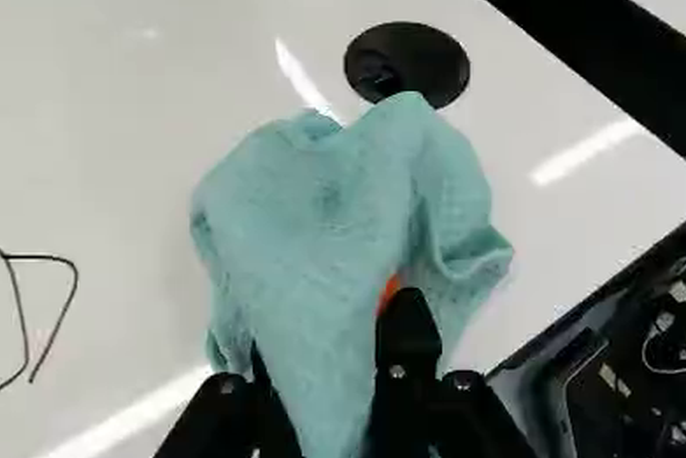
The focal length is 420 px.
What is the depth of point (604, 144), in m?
0.264
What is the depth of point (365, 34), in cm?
31.1
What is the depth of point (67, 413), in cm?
18.9
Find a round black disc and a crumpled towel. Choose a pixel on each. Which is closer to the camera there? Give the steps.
Round black disc: pixel (404, 60), depth ≈ 29.8 cm
Crumpled towel: pixel (330, 216), depth ≈ 15.1 cm
Comparison: 15.1 < 29.8
Answer: crumpled towel
